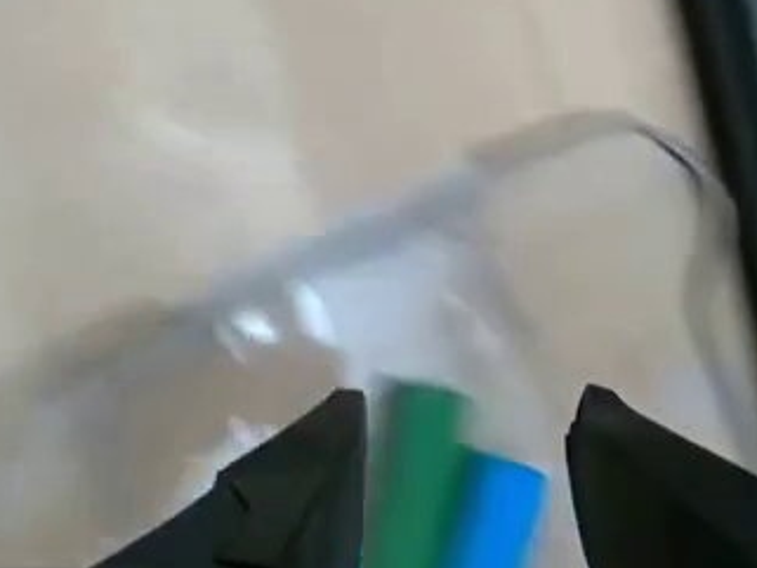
**Question:** If we drive the gripper forward 0.23 m, do the fingertips go past the point where they'd be even with the green block at (413, 500)? (yes/no)
**Answer:** yes

**Question:** If the gripper has to reach the green block at (413, 500), which way should it move vertically in the image, up or down?
**Answer:** down

